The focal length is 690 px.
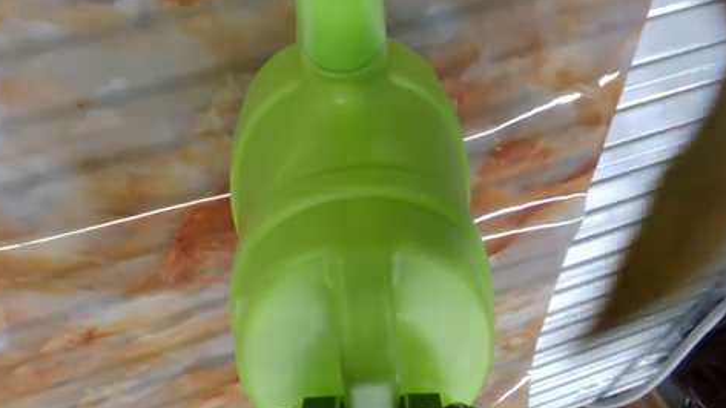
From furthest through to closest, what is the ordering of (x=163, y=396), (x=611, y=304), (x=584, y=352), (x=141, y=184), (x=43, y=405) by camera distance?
(x=584, y=352) > (x=611, y=304) > (x=163, y=396) > (x=43, y=405) > (x=141, y=184)

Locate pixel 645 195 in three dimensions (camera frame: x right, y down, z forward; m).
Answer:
(0.254, -0.008, 0.620)

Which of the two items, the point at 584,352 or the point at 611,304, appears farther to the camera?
the point at 584,352

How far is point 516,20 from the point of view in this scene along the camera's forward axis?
0.420 m

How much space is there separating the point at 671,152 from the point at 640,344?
1.288ft

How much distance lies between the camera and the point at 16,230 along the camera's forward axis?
0.408m

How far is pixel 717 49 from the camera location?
0.506m

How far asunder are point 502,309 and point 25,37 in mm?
495

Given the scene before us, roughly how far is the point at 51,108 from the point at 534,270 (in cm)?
44.6

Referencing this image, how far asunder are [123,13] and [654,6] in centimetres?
32.6

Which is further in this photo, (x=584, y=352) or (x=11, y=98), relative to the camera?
(x=584, y=352)

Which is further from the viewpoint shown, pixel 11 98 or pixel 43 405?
pixel 43 405

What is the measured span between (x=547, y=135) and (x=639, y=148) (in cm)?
10.4

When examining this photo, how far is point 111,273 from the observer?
46.1 centimetres

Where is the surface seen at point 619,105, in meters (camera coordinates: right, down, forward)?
(0.189, -0.073, 0.512)

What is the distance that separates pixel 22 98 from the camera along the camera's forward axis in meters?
0.350

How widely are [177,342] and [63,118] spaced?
0.230 metres

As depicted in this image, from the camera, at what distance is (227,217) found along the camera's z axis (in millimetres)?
458

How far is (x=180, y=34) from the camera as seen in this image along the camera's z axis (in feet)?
1.158

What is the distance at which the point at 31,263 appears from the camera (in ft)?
1.409

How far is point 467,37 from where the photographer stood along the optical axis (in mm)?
417

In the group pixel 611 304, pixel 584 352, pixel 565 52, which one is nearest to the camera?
pixel 565 52

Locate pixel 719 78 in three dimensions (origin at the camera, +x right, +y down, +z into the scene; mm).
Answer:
(272, -95, 531)
